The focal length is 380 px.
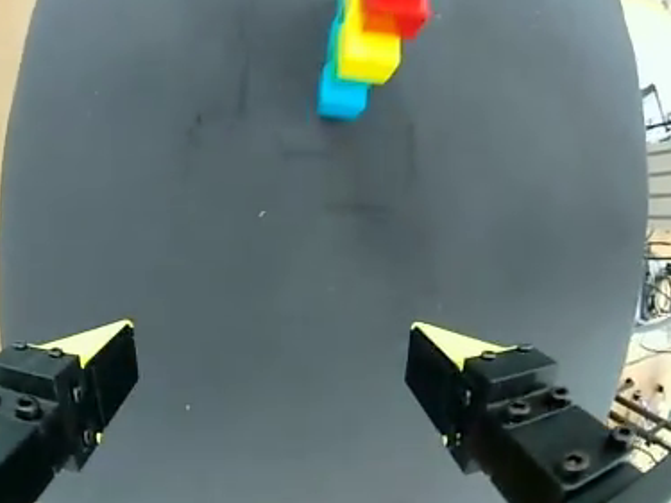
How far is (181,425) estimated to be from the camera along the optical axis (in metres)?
0.277

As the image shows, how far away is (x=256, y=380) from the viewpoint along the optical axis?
282 millimetres

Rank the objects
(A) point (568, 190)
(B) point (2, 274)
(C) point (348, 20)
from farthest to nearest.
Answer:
(A) point (568, 190), (B) point (2, 274), (C) point (348, 20)

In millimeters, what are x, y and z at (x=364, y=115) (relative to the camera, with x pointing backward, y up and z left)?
(-273, 102, -24)

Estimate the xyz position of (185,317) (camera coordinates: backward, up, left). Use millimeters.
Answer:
(-269, -53, 112)

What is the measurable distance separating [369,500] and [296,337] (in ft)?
0.641

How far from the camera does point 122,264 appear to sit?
257 millimetres

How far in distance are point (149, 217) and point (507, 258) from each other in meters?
0.293

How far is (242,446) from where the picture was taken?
28.7 centimetres

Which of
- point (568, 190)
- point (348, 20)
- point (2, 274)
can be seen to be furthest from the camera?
point (568, 190)

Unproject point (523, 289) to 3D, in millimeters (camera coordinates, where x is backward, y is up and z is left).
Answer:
(-310, -39, -170)

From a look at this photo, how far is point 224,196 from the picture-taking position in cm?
26.4

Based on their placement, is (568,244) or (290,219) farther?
(568,244)

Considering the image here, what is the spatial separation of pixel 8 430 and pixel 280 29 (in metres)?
0.299

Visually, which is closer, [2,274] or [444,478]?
[2,274]

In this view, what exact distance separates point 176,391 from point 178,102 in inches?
9.08

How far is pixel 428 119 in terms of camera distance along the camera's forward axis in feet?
0.921

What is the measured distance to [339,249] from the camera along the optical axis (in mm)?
281

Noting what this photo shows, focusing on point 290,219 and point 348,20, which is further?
point 290,219

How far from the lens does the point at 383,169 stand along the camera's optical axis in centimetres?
27.9

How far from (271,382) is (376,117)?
0.725 ft

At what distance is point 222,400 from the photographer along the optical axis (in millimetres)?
280

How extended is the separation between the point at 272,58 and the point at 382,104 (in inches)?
3.62
